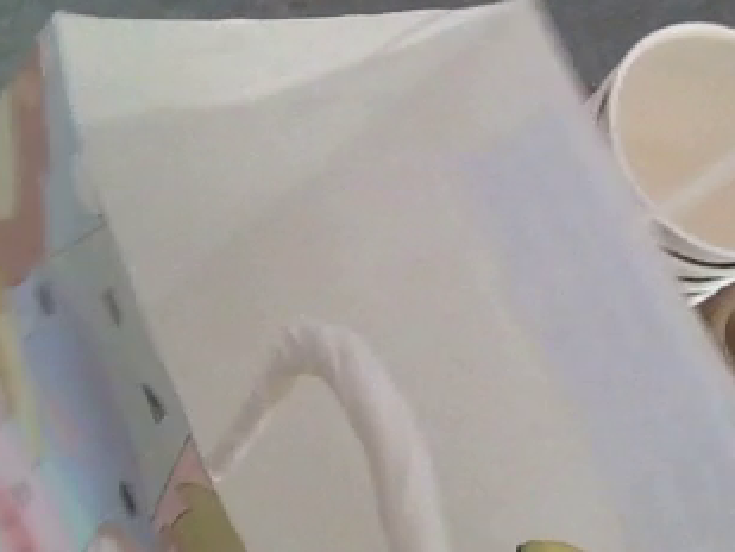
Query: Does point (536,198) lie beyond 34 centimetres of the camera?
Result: No
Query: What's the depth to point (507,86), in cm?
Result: 20.7
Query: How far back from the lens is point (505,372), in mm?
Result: 187
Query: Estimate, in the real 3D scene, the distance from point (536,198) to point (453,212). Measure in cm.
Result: 2.0
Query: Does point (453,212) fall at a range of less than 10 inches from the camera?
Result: Yes
